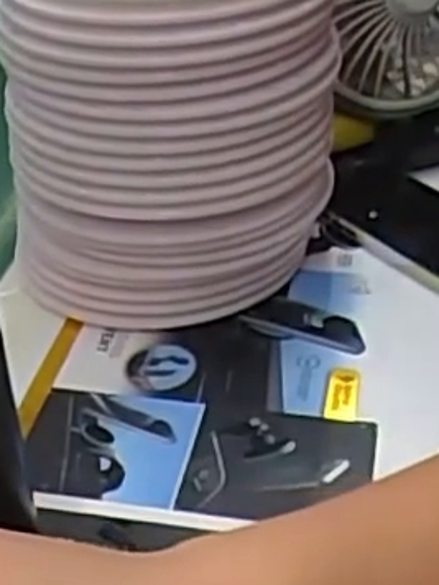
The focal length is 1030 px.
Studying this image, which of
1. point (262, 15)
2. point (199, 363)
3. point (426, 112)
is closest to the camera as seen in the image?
point (262, 15)

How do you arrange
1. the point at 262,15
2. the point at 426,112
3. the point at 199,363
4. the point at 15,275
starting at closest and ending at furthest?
1. the point at 262,15
2. the point at 199,363
3. the point at 15,275
4. the point at 426,112

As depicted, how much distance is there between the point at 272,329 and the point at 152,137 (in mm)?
151

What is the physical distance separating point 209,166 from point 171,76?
0.187ft

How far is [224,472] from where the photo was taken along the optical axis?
53.4cm

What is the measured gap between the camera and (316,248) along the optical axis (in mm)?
706

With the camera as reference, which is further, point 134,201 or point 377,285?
point 377,285

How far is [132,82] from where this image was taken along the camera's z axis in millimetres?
525

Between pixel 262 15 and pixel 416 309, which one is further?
pixel 416 309

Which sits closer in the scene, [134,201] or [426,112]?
[134,201]

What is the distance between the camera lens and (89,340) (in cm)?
62.7

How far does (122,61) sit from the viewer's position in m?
0.520

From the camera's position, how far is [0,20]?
0.559 metres

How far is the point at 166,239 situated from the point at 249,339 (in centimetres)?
8.9

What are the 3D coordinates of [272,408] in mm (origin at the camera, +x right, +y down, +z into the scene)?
(29, 63, 572)

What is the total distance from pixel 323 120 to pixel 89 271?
6.38 inches

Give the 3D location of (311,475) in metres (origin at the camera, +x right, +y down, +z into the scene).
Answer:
(0.046, 0.091, 0.527)

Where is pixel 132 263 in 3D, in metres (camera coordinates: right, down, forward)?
(-0.050, -0.017, 0.587)

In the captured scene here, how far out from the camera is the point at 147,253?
22.90 inches

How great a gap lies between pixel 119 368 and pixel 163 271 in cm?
6.3

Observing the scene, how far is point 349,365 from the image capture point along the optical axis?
0.599 meters

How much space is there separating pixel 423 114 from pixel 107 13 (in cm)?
35.6

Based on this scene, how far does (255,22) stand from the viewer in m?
0.521
